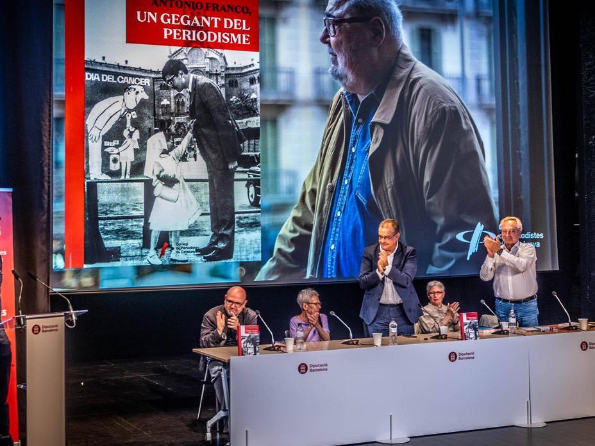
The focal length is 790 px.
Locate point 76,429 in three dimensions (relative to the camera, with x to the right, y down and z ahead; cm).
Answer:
(-148, 138, 525)

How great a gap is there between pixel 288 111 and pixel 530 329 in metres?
2.65

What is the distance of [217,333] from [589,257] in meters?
4.02

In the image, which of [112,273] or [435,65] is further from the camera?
[435,65]

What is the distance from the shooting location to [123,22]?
608 cm

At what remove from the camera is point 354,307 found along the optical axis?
7161mm

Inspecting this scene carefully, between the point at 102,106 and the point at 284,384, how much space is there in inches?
108

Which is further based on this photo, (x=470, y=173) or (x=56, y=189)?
(x=470, y=173)

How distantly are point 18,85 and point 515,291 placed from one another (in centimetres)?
377

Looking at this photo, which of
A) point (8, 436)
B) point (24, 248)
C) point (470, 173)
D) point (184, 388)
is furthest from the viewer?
point (470, 173)

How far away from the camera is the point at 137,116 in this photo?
6112 millimetres

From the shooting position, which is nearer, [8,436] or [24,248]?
[8,436]

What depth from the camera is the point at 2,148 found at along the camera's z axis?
5.13 meters

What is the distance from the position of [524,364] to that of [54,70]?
155 inches

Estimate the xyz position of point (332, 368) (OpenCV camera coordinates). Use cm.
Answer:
(20, 85, 464)

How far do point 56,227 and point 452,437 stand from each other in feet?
10.5

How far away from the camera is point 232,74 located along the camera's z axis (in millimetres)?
6431

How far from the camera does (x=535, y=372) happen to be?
5.22 m

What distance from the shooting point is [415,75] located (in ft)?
23.4

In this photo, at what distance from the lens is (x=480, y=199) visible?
734 centimetres

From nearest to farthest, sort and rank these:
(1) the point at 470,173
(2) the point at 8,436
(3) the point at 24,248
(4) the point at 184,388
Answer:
(2) the point at 8,436 → (3) the point at 24,248 → (4) the point at 184,388 → (1) the point at 470,173

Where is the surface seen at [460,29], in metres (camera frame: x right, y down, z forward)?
(1.50, -1.79, 7.35)

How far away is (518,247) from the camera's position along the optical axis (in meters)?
5.77
